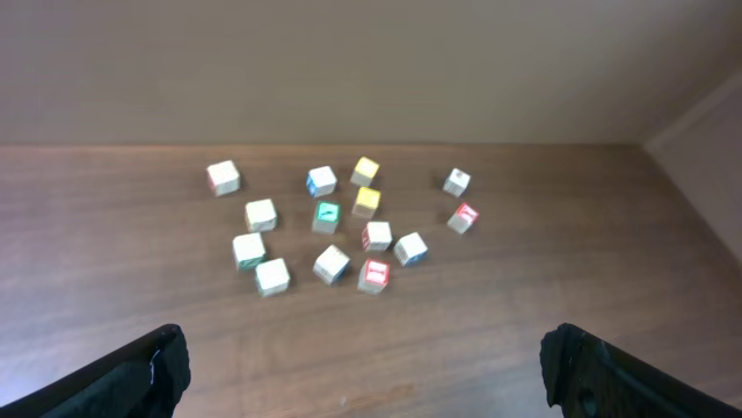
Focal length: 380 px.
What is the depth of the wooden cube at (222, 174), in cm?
50.3
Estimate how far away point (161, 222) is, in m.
0.46
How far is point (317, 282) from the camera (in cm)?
47.7
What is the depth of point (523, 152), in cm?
74.7
